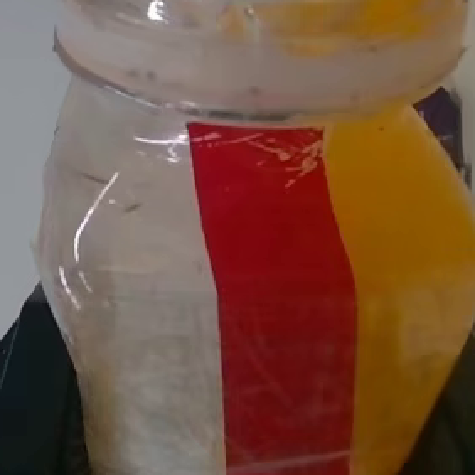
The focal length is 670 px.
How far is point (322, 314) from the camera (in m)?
0.059
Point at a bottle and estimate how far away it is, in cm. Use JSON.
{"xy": [275, 393], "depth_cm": 6.1}
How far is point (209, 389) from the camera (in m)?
0.062
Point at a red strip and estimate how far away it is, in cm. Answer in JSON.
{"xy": [302, 368], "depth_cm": 6.0}
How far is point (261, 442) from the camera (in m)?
0.064
